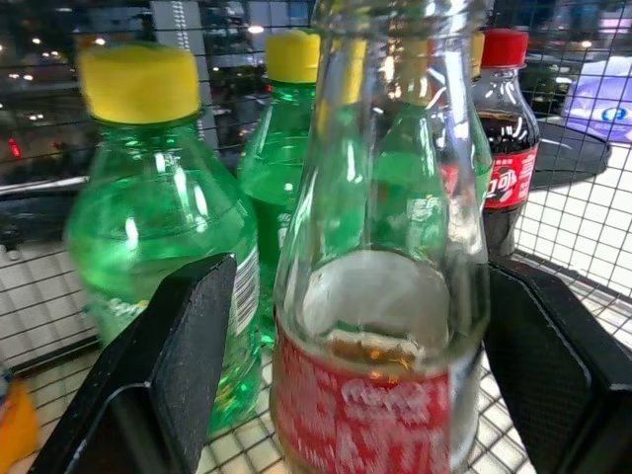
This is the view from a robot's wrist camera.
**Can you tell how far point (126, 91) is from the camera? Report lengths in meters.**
0.104 m

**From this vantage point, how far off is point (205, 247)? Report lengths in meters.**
0.126 m

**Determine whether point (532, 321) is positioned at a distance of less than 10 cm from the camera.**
yes

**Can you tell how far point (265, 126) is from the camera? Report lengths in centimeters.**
17.9 cm

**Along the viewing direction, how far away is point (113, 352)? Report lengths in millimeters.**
63 mm

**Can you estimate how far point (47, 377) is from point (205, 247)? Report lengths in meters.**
0.163 m

